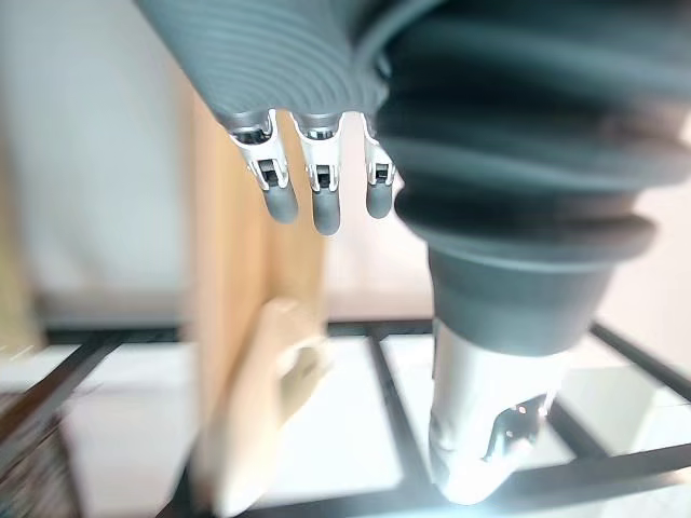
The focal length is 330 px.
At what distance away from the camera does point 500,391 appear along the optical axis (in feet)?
0.209

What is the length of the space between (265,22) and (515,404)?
0.082 metres

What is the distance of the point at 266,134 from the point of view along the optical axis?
110 millimetres

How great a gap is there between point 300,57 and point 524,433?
93mm

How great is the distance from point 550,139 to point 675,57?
0.057ft

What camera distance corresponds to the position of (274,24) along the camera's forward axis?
0.173 feet

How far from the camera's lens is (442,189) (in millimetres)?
54

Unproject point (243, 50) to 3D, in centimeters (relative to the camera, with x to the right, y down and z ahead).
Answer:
(-2.1, -4.1, 6.1)

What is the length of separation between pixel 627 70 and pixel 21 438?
1.435 feet

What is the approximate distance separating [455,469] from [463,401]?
0.033 meters

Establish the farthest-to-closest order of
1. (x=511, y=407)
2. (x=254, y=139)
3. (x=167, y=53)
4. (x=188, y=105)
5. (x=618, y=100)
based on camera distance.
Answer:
(x=167, y=53)
(x=188, y=105)
(x=254, y=139)
(x=511, y=407)
(x=618, y=100)

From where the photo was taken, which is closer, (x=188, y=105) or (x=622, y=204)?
(x=622, y=204)

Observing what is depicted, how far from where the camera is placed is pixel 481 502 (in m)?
0.243

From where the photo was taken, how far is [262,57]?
0.061 m

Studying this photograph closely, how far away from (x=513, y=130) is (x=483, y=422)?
62 mm

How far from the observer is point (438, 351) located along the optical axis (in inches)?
2.87

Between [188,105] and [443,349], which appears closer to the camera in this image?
[443,349]

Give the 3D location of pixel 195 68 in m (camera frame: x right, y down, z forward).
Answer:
(-0.033, -0.042, 0.068)

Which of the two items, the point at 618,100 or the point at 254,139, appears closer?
the point at 618,100

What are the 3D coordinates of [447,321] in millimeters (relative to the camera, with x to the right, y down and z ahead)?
(18, 10, 63)

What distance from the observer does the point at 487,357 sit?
60 mm

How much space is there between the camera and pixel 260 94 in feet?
0.238

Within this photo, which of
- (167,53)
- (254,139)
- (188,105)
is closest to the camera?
(254,139)
